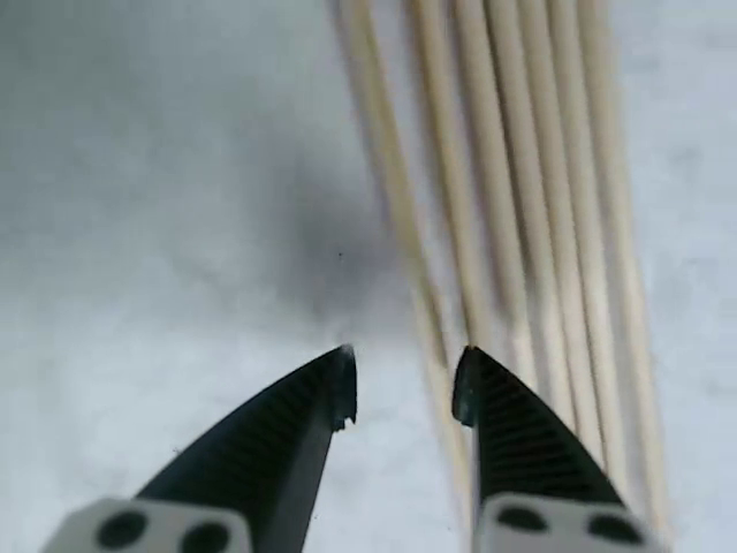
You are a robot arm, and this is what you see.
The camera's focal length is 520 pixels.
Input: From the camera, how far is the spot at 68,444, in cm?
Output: 16.6 centimetres.
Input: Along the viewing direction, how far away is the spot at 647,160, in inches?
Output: 6.4 inches.
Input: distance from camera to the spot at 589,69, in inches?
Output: 5.9 inches.
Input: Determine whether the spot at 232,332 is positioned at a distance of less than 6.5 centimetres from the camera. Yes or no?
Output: No.
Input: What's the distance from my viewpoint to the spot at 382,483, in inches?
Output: 7.6 inches.
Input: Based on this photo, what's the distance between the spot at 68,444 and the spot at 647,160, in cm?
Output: 20.2 centimetres.
